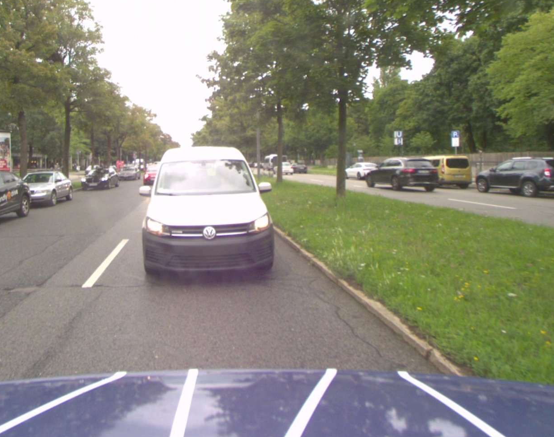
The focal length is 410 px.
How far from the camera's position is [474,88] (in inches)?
2080

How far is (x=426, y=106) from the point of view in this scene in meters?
62.5

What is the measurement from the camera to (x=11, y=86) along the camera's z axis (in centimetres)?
1659

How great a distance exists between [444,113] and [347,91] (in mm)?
55924

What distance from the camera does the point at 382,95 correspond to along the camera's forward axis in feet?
265

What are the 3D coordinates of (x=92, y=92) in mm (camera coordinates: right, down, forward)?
(-11399, -7638, 22724)

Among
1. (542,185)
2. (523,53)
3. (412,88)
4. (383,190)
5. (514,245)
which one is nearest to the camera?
(514,245)

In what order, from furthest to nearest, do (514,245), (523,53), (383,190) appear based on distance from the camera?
(523,53), (383,190), (514,245)

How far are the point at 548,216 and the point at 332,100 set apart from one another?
22.8 feet

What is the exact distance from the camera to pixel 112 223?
35.9 feet

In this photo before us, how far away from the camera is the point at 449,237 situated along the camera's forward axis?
842 cm

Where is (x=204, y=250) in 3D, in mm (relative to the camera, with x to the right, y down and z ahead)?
(-896, 374, 4825)

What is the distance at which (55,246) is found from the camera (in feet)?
25.8

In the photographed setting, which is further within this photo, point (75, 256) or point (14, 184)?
point (14, 184)

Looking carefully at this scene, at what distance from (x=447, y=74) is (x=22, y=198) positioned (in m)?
59.5

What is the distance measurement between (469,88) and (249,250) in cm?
6115

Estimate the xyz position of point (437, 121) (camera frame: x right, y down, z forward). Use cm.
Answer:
(2173, -1401, 6229)

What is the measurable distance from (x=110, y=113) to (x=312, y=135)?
47051 millimetres

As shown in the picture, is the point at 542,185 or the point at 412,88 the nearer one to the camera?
the point at 542,185

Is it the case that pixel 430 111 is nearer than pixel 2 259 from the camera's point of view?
No

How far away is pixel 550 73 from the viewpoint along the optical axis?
37.3m

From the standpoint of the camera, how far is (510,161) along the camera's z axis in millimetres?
49293

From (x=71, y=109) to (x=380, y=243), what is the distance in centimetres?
2567
